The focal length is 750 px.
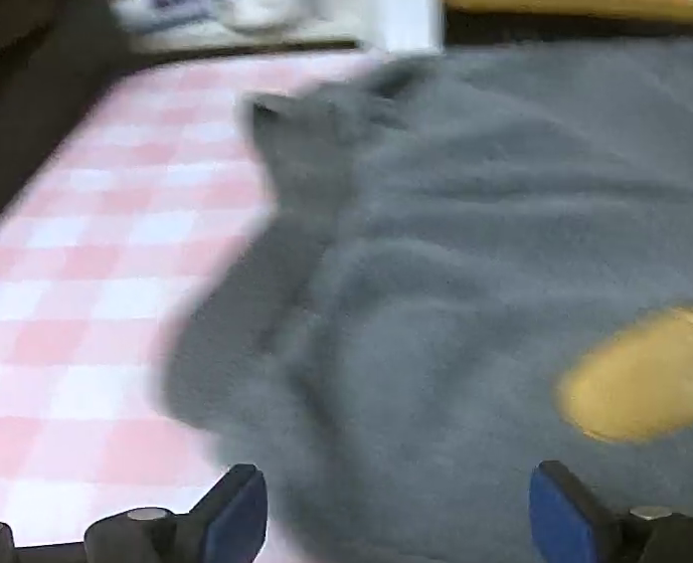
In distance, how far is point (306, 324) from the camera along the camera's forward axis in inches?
8.92

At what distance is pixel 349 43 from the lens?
1.800 feet

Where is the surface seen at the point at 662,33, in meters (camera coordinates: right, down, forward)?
(0.237, -0.190, 0.513)

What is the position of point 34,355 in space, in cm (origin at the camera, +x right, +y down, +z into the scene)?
(-11.2, 2.6, 25.2)

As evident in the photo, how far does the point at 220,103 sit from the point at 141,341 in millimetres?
220

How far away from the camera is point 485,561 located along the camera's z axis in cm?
16.1

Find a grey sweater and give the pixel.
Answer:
(599, 247)

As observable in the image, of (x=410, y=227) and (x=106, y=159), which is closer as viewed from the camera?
(x=410, y=227)

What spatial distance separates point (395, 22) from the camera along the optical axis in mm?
482

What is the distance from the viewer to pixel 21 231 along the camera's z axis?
1.067 feet

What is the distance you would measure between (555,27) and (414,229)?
342 mm

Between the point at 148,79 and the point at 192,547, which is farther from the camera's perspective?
the point at 148,79

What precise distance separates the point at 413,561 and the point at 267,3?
46.6cm

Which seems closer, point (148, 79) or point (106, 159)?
point (106, 159)

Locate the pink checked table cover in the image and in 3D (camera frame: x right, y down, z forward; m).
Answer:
[35, 329], at (-0.117, 0.017, 0.265)

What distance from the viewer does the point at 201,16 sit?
0.564 m

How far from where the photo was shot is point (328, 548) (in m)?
0.167

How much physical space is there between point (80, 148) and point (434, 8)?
0.809 feet

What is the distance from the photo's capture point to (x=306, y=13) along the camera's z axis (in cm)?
54.7
